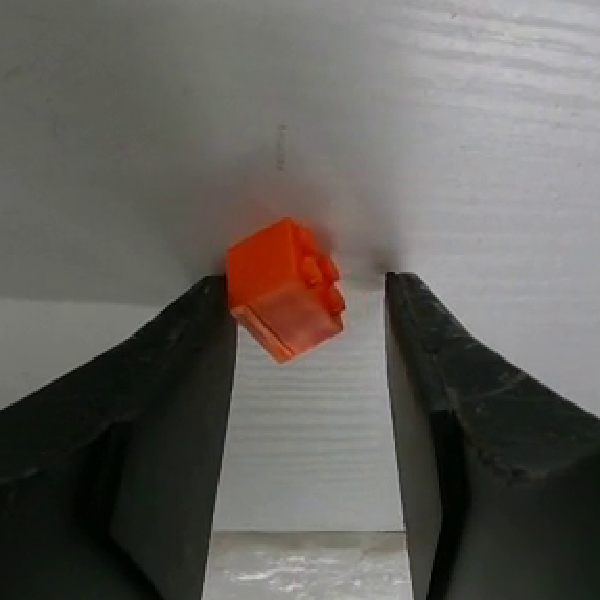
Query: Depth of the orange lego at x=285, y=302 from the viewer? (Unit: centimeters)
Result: 13.5 centimeters
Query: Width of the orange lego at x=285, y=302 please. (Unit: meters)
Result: 0.020 meters
